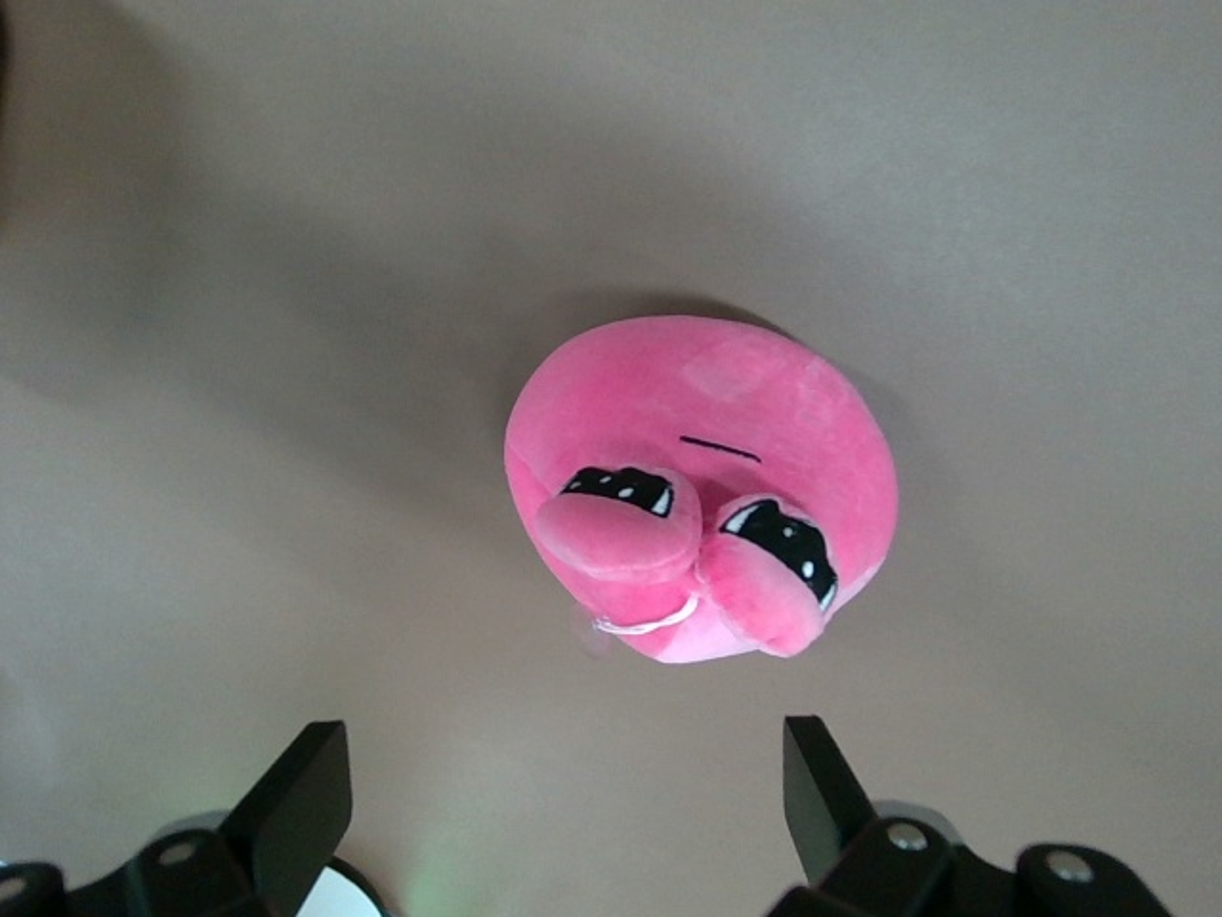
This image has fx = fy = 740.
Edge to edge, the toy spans 7in.
